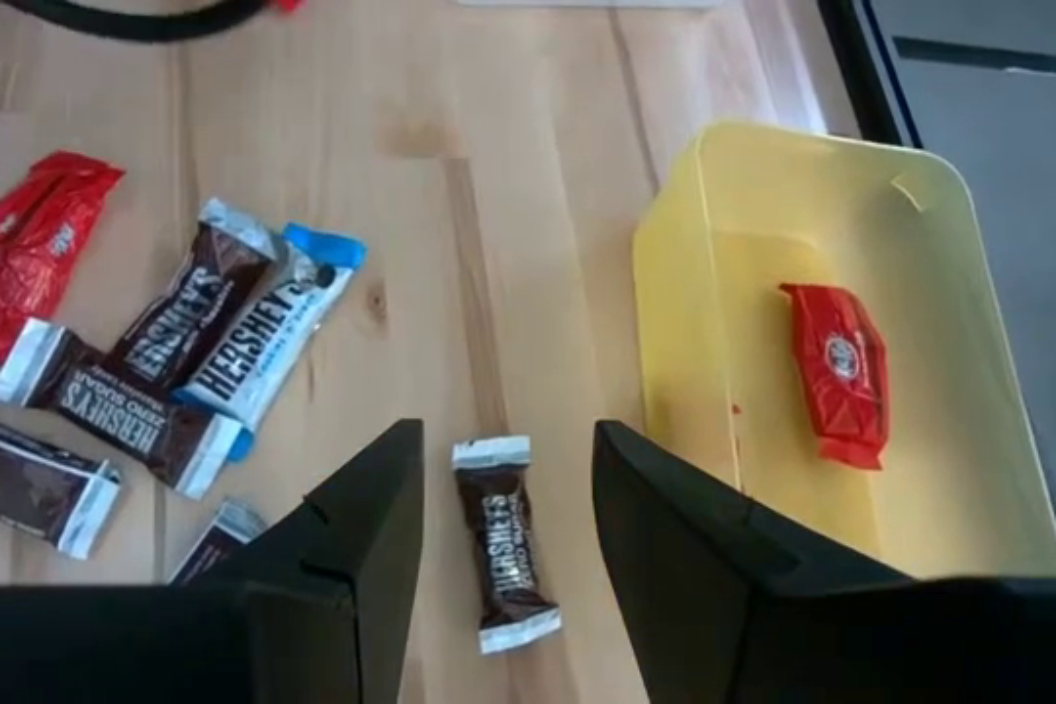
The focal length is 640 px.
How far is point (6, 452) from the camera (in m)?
0.204
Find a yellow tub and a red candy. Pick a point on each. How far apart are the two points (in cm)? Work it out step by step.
Yellow tub: pixel (785, 206), depth ≈ 29.0 cm
Red candy: pixel (841, 352), depth ≈ 27.5 cm
Offset in the image plane ≈ 6.9 cm
Depth offset = 29.0 - 27.5 = 1.5 cm
Total distance = √(offset in the image plane² + depth offset²) = √(6.9² + 1.5²) = 7.1 cm
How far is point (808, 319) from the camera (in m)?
0.283
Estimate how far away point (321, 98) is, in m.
0.280
